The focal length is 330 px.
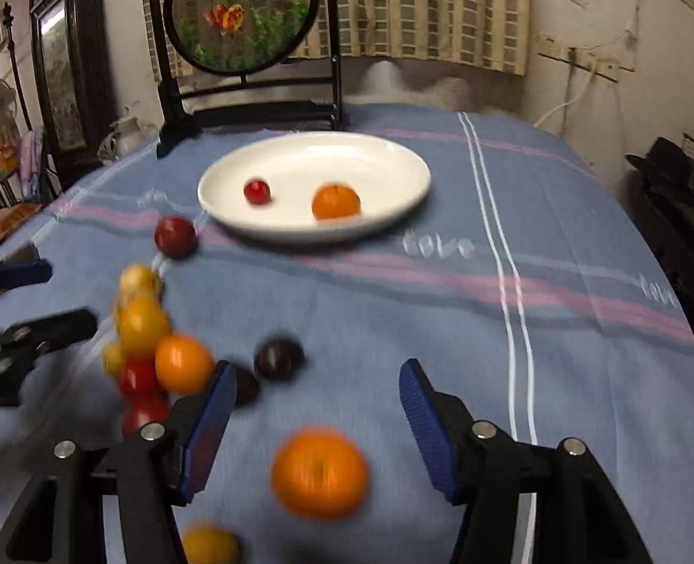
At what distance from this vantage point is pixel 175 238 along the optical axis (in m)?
0.273

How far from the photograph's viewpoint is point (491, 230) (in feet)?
0.972

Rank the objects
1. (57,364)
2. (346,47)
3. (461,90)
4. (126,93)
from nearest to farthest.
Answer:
(57,364) → (346,47) → (461,90) → (126,93)

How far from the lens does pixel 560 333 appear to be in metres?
0.203

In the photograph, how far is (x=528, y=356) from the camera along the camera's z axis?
195 mm

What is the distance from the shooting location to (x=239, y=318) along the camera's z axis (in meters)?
0.234

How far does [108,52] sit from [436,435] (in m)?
1.942

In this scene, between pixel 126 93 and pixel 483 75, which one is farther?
pixel 126 93

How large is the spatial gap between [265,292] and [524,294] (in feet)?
0.669

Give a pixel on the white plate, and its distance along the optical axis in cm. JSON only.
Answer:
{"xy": [410, 197], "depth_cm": 29.3}

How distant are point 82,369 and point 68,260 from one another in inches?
7.80

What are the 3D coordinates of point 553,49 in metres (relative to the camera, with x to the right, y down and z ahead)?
(0.726, -0.781, 0.740)

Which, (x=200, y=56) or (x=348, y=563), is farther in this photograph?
(x=200, y=56)

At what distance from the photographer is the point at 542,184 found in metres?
0.366

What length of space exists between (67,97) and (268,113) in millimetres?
1484

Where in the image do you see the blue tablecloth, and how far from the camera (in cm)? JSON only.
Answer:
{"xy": [565, 361], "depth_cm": 18.6}

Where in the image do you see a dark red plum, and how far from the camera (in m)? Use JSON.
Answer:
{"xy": [175, 237], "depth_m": 0.273}

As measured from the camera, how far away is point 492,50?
0.750 m

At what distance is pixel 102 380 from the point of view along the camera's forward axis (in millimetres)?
183

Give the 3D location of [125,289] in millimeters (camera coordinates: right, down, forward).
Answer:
(-172, 6, 215)
